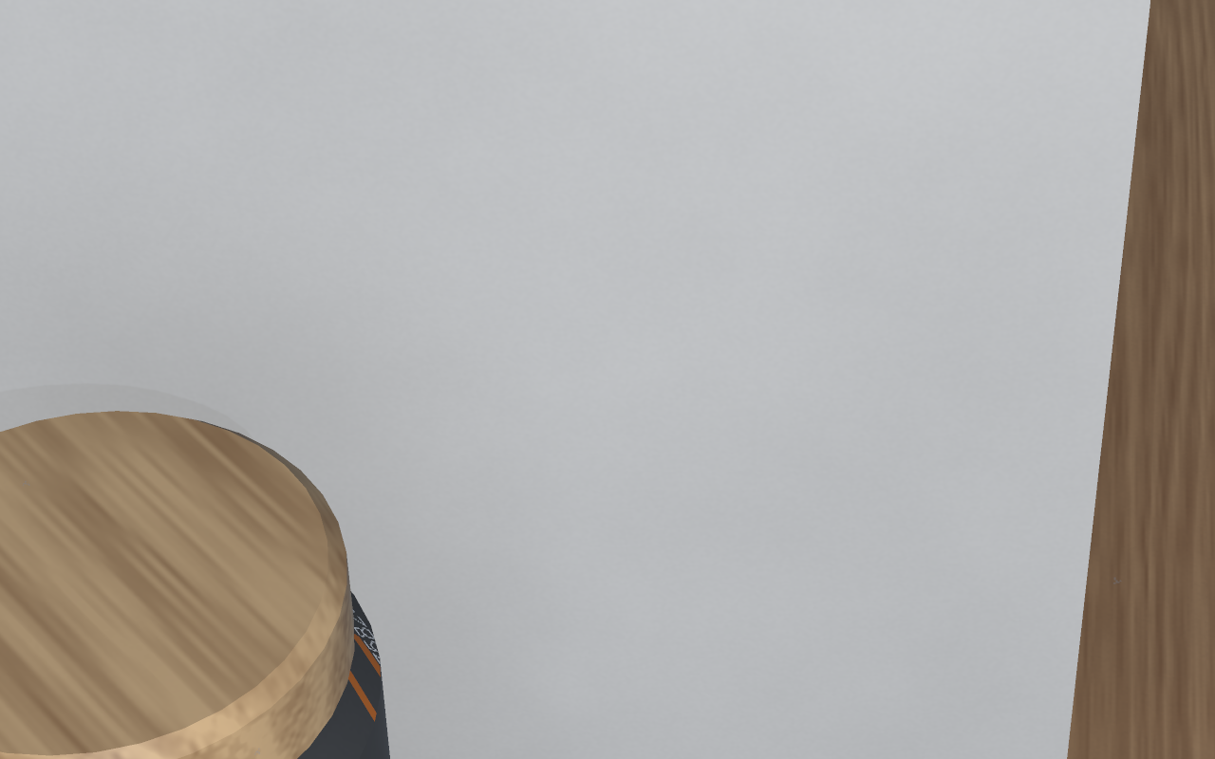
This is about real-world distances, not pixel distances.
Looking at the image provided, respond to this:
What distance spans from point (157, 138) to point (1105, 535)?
21.7 centimetres

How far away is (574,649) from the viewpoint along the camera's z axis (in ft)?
1.418

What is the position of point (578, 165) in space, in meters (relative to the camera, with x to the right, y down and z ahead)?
(-0.003, -0.026, 0.377)

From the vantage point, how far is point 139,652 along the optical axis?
13.58 inches

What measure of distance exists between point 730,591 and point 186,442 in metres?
0.087

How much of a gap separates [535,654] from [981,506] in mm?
68

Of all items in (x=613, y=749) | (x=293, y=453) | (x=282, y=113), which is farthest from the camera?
(x=613, y=749)

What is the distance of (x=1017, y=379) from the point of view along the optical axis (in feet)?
1.289

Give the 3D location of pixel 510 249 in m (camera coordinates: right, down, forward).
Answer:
(-0.012, -0.016, 0.386)

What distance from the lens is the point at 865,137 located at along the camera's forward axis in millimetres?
370

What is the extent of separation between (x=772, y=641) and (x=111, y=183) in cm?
11.2

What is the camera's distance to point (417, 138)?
37.6 cm

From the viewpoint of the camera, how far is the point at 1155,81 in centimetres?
63.4

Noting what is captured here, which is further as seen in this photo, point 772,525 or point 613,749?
point 613,749

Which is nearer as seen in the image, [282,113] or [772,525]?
[282,113]

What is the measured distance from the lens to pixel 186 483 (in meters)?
0.365

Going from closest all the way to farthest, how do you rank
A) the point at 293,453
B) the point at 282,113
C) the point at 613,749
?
the point at 282,113
the point at 293,453
the point at 613,749

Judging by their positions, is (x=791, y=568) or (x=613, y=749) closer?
(x=791, y=568)

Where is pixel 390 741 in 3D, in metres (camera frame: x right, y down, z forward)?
(-0.031, 0.052, 0.448)

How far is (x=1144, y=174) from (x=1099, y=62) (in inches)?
10.05

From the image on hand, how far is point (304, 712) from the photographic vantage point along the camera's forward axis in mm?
347

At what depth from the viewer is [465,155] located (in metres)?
0.377

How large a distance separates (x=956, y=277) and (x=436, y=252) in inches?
2.53
